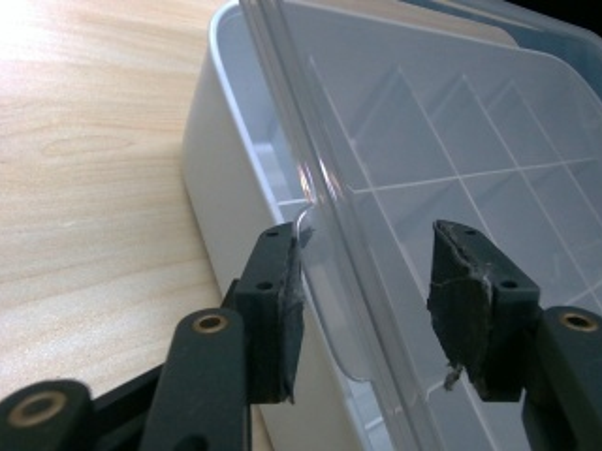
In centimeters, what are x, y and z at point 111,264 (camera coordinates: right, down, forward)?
(-7.6, 1.6, 17.1)

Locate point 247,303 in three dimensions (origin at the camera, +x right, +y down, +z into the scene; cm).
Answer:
(-0.9, 1.4, 7.3)

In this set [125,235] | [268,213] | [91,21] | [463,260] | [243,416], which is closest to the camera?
[243,416]

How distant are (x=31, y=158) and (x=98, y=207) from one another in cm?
3.3

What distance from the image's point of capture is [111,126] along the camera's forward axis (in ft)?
0.652

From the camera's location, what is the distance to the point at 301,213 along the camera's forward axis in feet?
0.342

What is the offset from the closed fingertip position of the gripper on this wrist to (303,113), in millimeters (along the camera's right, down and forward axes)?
(-18, -39, 2)

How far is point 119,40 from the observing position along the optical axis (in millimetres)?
224

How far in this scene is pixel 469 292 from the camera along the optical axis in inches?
3.04

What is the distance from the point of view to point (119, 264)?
172mm

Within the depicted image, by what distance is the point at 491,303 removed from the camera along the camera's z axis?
70mm

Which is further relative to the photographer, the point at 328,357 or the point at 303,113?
the point at 303,113

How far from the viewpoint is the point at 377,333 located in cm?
9.2

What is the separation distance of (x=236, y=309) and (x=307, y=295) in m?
0.024

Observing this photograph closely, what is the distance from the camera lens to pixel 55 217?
170mm

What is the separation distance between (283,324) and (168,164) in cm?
15.0

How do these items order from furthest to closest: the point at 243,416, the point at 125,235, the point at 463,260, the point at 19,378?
the point at 125,235
the point at 19,378
the point at 463,260
the point at 243,416

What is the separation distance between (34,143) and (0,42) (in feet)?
0.181

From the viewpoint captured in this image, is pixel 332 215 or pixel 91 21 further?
pixel 91 21

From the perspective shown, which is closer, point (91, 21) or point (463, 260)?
point (463, 260)

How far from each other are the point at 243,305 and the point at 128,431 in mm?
25

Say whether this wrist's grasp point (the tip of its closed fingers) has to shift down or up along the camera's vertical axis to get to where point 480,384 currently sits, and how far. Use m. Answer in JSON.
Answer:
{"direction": "down", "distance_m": 0.023}

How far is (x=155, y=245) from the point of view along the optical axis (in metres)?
0.182

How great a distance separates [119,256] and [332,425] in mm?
118

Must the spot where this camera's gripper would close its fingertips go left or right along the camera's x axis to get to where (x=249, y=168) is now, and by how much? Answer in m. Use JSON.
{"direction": "left", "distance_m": 0.034}

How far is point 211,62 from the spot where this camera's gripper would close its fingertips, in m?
0.076

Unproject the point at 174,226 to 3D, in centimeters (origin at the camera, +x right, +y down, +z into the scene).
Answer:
(-5.7, 0.0, 19.0)
